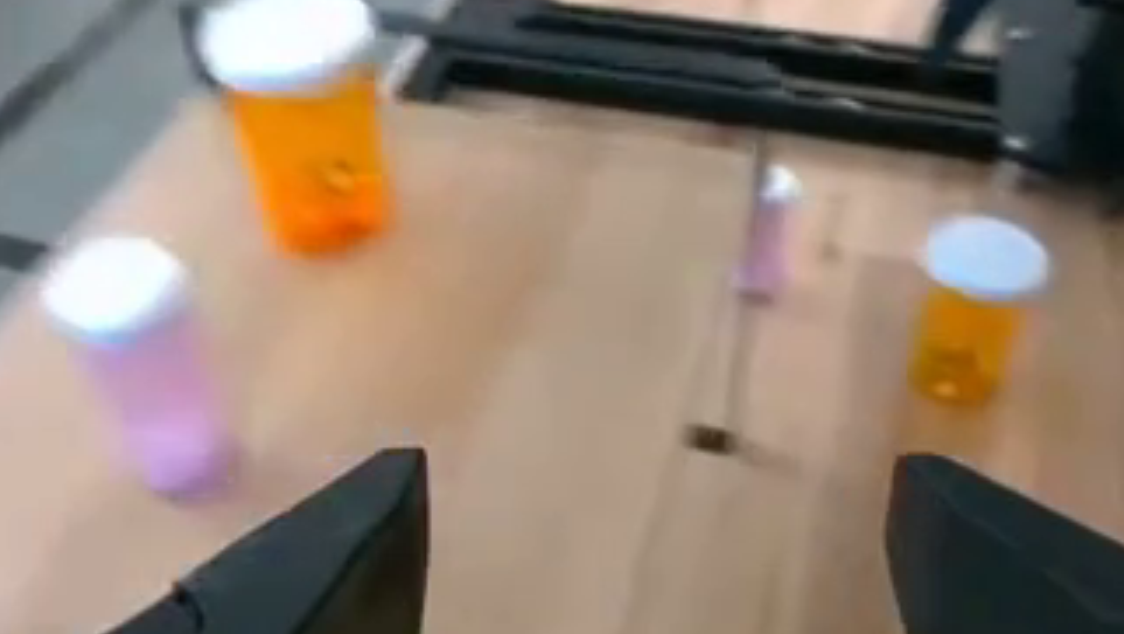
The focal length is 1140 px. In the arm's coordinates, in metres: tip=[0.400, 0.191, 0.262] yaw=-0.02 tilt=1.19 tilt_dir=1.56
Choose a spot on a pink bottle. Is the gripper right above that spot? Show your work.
Pink bottle: pixel (141, 359)
Where the gripper would land: below the image
Offset right in the image ≈ -0.107 m
Offset up in the image ≈ 0.105 m
Image right, in the arm's axes = (cos(yaw), sin(yaw)) = (cos(-0.02), sin(-0.02)) = (1.000, -0.020)
Image up, in the arm's axes = (-sin(yaw), cos(yaw)) = (0.020, 1.000)
Move = offset right × image right + offset up × image up = -0.107 × (1.000, -0.020) + 0.105 × (0.020, 1.000) = (-0.105, 0.107) m
Goal = tip + move = (0.400, 0.191) + (-0.105, 0.107) = (0.295, 0.298) m
Length of the move = √((-0.105)² + 0.107²) = 0.150 m
Lined up (within 0.02 m)? 0.150 ≥ 0.02, so no
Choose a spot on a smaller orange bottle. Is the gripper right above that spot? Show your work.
Smaller orange bottle: pixel (975, 302)
Where the gripper would land: below the image
Offset right in the image ≈ 0.136 m
Offset up in the image ≈ 0.261 m
Image right, in the arm's axes = (cos(yaw), sin(yaw)) = (cos(-0.02), sin(-0.02)) = (1.000, -0.020)
Image up, in the arm's axes = (-sin(yaw), cos(yaw)) = (0.020, 1.000)
Move = offset right × image right + offset up × image up = 0.136 × (1.000, -0.020) + 0.261 × (0.020, 1.000) = (0.141, 0.258) m
Goal = tip + move = (0.400, 0.191) + (0.141, 0.258) = (0.541, 0.449) m
Length of the move = √(0.141² + 0.258²) = 0.294 m
Lined up (within 0.02 m)? 0.294 ≥ 0.02, so no
